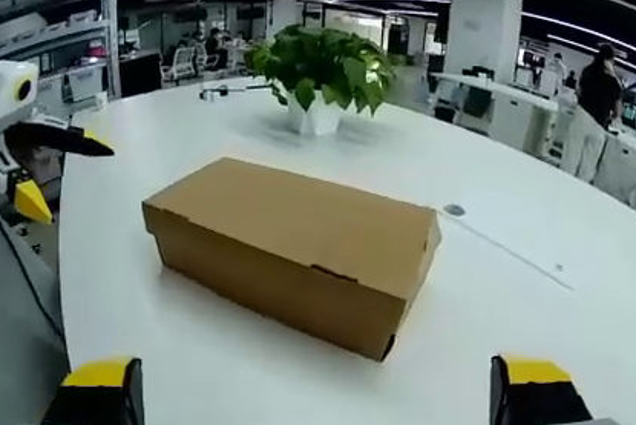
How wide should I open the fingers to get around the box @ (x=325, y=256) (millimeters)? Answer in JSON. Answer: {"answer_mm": 163}
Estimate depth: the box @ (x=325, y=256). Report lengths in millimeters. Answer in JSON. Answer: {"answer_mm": 266}
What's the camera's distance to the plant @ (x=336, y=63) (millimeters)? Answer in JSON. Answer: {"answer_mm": 687}
